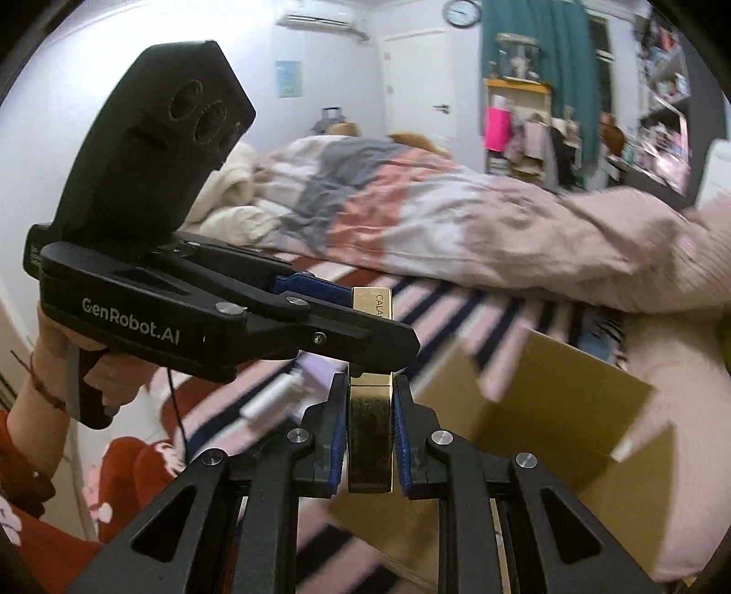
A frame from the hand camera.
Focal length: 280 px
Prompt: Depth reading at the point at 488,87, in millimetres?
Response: 1788 millimetres.

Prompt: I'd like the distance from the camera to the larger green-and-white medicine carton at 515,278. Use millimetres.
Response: The camera can't see the larger green-and-white medicine carton from here.

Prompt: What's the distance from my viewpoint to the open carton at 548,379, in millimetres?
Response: 176 millimetres.

